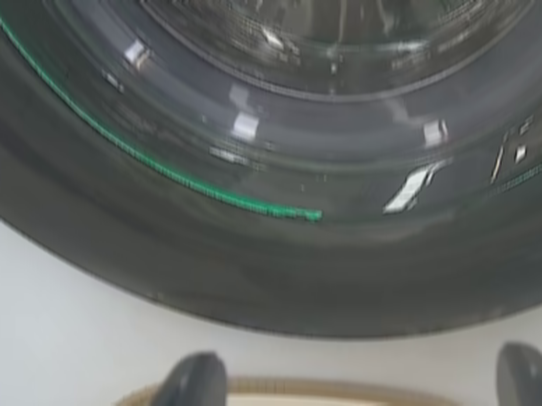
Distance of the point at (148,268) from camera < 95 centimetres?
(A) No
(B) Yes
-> B
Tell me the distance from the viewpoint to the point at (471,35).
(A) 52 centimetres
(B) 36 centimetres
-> B
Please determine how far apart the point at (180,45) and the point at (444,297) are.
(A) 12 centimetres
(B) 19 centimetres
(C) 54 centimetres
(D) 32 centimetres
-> B
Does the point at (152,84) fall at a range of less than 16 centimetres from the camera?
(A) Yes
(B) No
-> B
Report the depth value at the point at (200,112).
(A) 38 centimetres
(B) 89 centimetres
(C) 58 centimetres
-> A
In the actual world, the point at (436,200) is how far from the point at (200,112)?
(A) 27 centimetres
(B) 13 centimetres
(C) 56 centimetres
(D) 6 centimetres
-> B
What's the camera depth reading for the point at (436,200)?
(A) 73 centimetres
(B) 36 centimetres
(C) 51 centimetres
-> B
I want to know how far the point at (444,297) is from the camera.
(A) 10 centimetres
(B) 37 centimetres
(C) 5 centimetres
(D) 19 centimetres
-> B
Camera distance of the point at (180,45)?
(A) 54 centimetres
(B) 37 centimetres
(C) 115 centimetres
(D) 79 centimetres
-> B
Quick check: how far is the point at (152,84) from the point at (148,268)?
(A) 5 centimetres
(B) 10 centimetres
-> B
